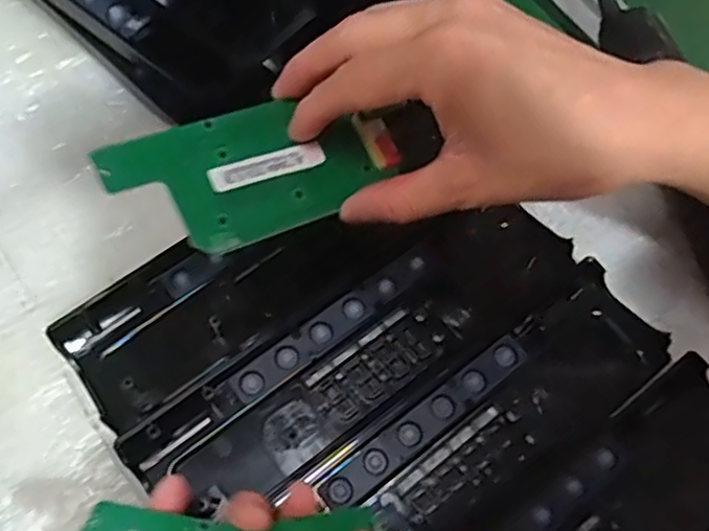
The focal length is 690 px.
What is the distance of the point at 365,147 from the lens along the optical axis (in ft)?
0.973

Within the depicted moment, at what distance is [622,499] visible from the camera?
0.338m

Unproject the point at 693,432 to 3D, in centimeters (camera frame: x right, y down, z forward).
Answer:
(17.3, 8.5, 34.9)

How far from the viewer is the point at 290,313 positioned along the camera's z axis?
366 mm

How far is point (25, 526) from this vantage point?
1.068 feet

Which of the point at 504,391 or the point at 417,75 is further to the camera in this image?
the point at 504,391

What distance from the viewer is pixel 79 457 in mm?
339

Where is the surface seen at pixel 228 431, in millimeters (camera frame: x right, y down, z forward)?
(-63, 83, 342)

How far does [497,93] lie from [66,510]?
10.85 inches

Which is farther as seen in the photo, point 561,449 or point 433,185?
point 561,449

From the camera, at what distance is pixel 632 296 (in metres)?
0.394

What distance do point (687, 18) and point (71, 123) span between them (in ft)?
3.346

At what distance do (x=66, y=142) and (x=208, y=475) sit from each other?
21.1 centimetres

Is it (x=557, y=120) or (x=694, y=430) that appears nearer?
(x=557, y=120)

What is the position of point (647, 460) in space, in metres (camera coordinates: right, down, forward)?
(0.148, 0.098, 0.345)

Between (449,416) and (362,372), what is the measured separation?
0.162 feet

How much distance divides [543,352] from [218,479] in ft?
0.585

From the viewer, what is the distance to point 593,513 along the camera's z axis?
33.6 centimetres

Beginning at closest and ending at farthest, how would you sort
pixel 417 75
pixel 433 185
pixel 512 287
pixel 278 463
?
pixel 417 75 → pixel 433 185 → pixel 278 463 → pixel 512 287

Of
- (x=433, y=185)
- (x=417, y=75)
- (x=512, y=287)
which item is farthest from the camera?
(x=512, y=287)

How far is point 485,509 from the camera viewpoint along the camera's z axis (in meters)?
0.334

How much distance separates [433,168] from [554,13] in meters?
0.271

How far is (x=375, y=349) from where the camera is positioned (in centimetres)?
36.0
